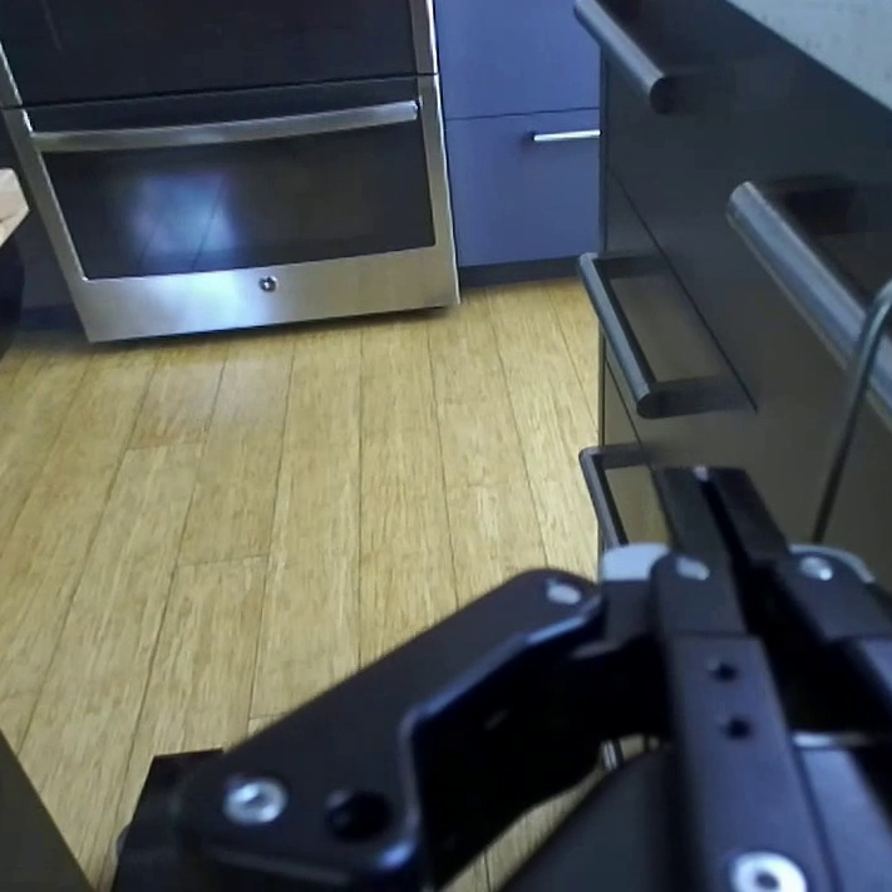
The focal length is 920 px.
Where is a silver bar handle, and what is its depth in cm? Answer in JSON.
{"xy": [399, 112], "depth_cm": 161.1}
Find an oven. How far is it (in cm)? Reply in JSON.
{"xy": [220, 112], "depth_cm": 156.6}
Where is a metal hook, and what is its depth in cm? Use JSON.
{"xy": [878, 313], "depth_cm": 16.8}
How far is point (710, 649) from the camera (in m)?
0.10
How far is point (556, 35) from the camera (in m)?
1.61
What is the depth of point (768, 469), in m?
0.36
